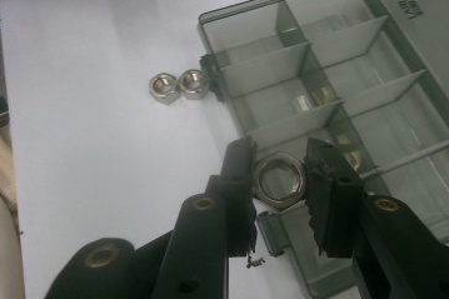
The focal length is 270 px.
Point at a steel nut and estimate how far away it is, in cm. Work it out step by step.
Location: (165, 93)
Edges: (160, 74), (167, 103)
Size in pixels = sqrt((167 - 160)**2 + (103 - 74)**2) = 30 px
Real size ~ 2.3 cm
Depth = focal length * real size / size in pixels = 270 * 2.3 / 30 = 20.7 cm
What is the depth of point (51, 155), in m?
0.208
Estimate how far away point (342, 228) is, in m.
0.076
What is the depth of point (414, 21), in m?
0.240
